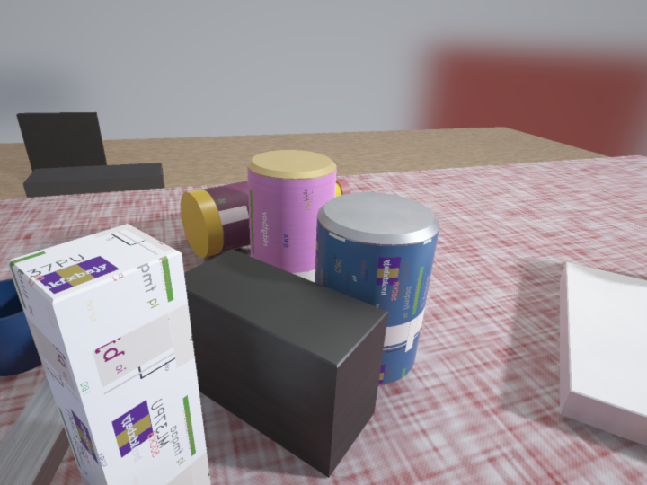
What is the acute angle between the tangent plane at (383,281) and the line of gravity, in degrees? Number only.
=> 0
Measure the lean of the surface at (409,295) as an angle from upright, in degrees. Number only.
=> 0
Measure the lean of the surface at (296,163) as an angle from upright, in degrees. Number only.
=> 90
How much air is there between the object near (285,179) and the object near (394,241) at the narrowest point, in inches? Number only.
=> 2
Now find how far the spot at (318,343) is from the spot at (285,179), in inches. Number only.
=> 6
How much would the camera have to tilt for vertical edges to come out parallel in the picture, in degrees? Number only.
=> 27
